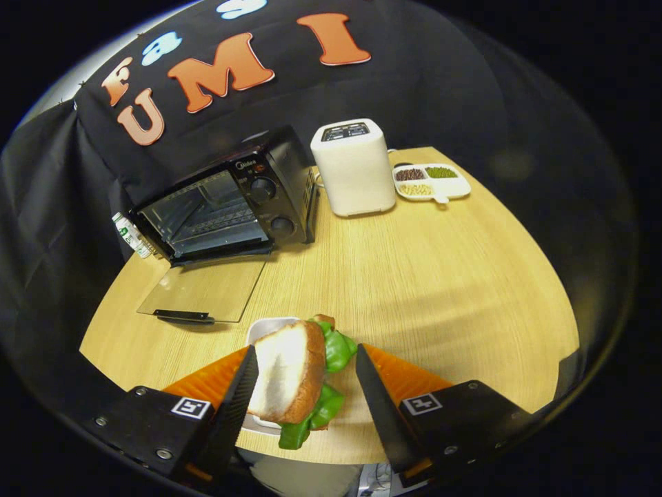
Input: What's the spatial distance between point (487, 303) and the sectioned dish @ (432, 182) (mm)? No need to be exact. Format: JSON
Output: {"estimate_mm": 308}
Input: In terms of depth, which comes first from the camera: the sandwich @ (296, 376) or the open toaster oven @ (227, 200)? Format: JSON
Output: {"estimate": "sandwich"}
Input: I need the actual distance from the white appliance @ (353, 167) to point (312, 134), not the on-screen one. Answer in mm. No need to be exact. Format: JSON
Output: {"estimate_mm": 415}
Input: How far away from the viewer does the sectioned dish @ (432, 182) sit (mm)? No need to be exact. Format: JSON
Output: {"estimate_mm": 421}
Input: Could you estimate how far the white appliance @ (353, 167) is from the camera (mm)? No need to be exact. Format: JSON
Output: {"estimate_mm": 327}
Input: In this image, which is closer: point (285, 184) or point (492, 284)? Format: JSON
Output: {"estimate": "point (492, 284)"}
